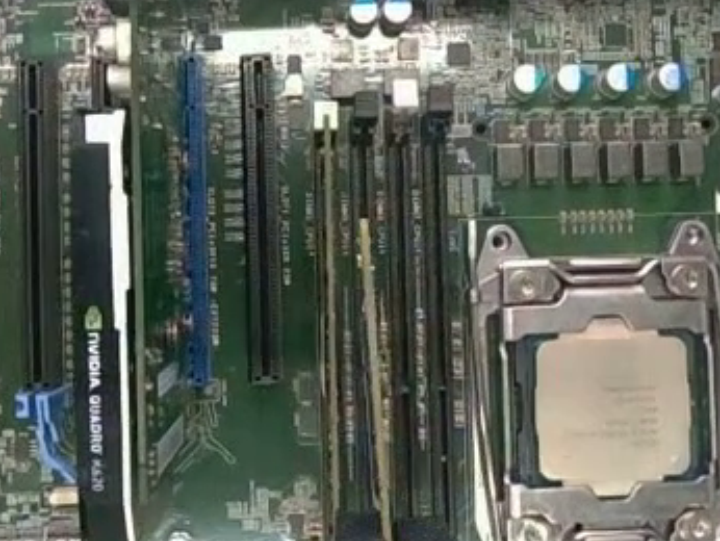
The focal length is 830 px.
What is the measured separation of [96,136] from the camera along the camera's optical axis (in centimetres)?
16.6

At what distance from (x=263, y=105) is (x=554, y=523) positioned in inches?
5.55

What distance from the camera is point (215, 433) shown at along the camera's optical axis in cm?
23.2

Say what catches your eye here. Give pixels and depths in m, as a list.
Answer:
- CPU socket [614,398]: 0.232 m
- graphics card [105,327]: 0.161 m

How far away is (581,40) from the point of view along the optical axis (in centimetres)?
23.7

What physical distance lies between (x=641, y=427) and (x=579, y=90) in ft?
0.317

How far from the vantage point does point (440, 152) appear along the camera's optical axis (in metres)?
0.231

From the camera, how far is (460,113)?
235 millimetres

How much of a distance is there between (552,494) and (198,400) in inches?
4.00

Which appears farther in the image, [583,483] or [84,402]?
[583,483]

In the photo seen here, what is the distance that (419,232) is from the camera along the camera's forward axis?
0.233 meters

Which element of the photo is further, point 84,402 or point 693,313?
point 693,313

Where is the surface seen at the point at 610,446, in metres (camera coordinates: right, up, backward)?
(0.069, -0.048, -0.232)

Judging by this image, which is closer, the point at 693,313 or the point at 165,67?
the point at 165,67

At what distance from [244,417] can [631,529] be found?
11.3 cm

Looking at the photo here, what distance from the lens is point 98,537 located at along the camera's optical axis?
6.49 inches

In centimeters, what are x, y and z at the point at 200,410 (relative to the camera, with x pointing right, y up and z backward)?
(-4.5, -3.9, -23.2)

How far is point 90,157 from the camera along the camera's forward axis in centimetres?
16.1
